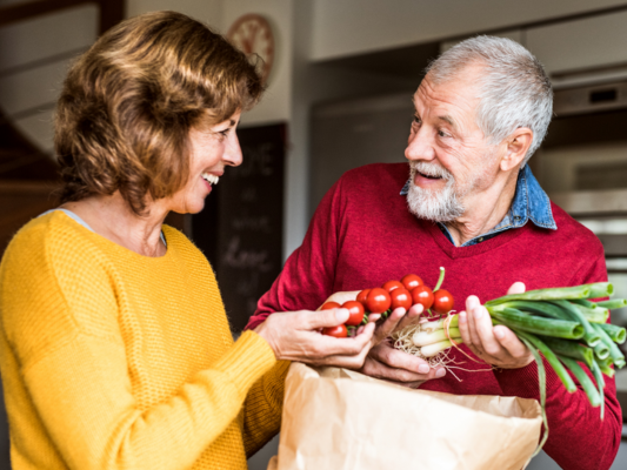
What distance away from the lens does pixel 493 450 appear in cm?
97

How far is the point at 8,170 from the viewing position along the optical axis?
489cm

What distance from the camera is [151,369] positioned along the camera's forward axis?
3.42 feet

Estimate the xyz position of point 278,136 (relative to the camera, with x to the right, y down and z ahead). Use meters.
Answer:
(-0.19, -0.52, 3.66)

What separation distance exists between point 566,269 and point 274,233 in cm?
236

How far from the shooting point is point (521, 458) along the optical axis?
1.02 m

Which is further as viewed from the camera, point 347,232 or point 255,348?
point 347,232

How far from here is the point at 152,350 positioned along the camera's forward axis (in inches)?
41.7

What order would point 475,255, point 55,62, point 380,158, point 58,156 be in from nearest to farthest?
point 58,156 < point 475,255 < point 380,158 < point 55,62

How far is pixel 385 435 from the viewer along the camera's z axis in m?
0.98

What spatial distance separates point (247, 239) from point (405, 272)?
2.32 meters

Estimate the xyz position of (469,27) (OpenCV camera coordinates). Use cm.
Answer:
(71, -95, 314)

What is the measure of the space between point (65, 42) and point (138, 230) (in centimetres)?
416

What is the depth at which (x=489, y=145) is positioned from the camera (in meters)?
1.49

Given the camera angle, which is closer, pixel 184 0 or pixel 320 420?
pixel 320 420

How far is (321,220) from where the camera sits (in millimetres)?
1664

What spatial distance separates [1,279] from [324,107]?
285 centimetres

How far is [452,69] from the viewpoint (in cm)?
150

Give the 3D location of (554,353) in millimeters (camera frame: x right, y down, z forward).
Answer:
(369, 181, 1053)

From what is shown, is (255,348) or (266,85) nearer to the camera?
(255,348)

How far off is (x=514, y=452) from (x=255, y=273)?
2.79 m

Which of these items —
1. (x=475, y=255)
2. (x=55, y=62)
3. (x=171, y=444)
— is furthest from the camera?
(x=55, y=62)

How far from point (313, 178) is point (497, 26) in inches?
49.1
